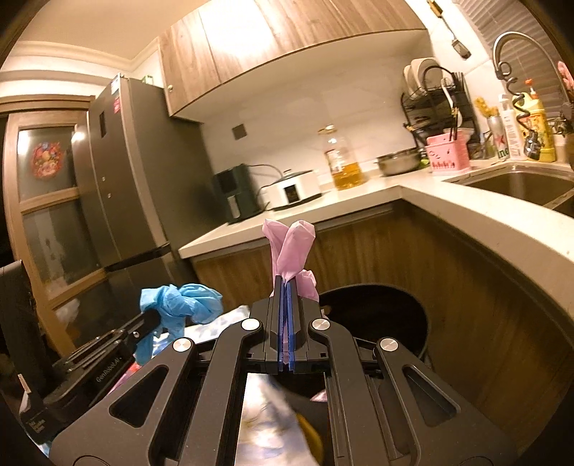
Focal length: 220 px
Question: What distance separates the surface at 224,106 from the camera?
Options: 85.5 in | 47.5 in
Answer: 47.5 in

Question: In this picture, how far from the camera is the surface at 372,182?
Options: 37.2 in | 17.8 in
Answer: 37.2 in

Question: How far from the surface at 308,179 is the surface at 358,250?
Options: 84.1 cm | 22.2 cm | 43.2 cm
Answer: 43.2 cm

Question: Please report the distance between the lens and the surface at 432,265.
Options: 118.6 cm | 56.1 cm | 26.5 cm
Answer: 56.1 cm

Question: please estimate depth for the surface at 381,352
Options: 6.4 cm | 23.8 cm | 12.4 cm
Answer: 6.4 cm

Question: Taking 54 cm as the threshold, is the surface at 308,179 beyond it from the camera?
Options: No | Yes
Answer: Yes

